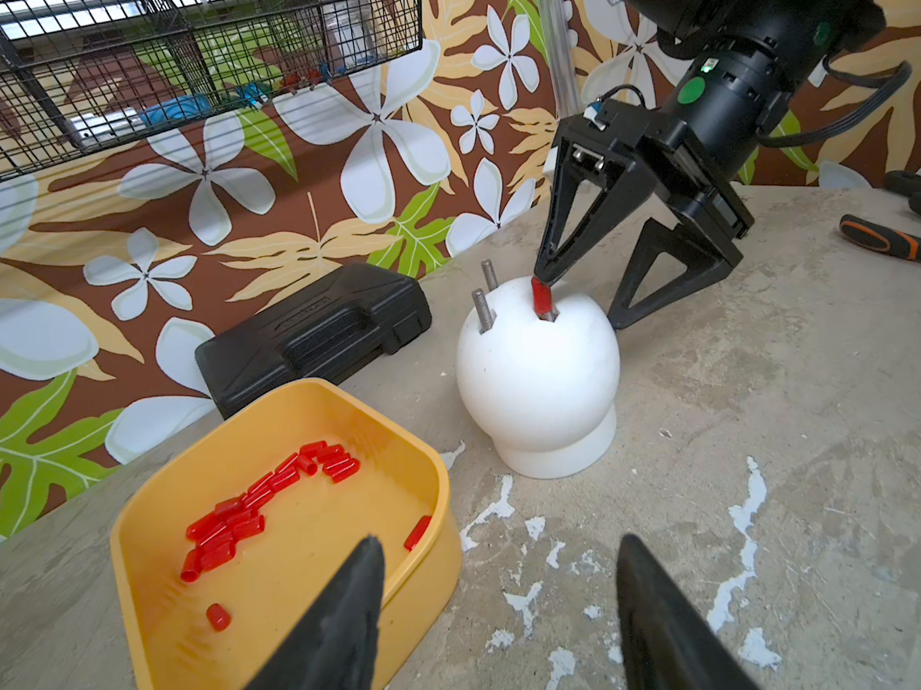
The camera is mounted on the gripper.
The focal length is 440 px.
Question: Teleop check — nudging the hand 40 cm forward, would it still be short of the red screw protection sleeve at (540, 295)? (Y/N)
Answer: N

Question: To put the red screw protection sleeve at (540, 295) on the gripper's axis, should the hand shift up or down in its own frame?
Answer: down

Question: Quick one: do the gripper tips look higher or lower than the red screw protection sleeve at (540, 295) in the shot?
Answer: lower

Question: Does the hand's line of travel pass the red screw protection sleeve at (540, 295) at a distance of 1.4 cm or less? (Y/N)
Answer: N

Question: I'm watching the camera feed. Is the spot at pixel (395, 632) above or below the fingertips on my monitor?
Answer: below

